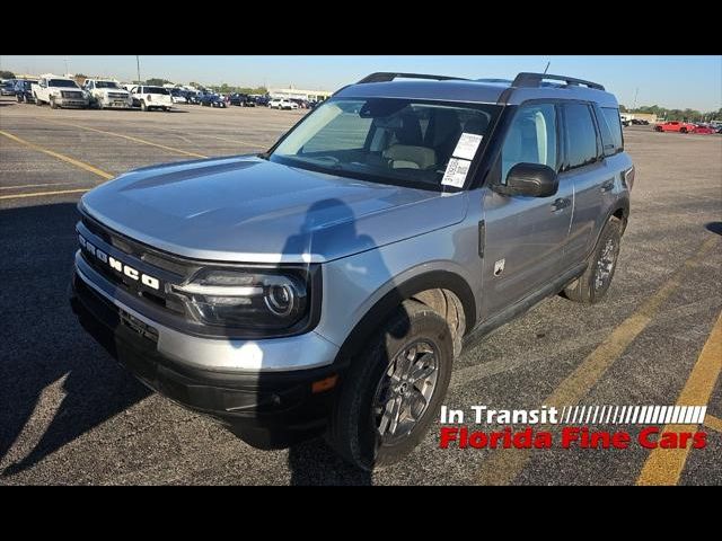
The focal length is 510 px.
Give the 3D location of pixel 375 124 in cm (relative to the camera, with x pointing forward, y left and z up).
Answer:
(357, -10, 102)

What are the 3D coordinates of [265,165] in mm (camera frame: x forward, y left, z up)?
(3379, 627, 694)

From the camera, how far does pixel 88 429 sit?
2771 mm

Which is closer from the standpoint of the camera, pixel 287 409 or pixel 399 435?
pixel 287 409

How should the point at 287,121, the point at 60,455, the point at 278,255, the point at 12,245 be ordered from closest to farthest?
1. the point at 278,255
2. the point at 60,455
3. the point at 12,245
4. the point at 287,121

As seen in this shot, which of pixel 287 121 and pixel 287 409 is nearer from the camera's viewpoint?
pixel 287 409

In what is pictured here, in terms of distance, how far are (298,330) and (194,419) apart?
1258mm

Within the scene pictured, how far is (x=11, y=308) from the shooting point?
4.07m

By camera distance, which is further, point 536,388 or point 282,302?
point 536,388

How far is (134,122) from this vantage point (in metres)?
24.0

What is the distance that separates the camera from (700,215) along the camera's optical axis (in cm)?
1039

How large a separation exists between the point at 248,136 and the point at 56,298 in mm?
16347

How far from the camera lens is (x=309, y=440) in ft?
7.34

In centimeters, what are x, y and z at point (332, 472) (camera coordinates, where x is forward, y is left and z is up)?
(258, 14, -102)

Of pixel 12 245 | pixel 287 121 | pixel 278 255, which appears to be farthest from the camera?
pixel 287 121

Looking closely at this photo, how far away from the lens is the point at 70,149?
13453 mm

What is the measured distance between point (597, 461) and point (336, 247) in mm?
1914

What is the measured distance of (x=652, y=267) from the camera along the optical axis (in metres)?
6.46

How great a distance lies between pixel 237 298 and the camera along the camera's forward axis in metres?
2.06

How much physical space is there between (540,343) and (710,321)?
1.93 m

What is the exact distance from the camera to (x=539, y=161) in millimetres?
3545

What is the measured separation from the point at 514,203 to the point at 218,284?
1.88 meters

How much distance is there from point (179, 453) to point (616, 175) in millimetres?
4258
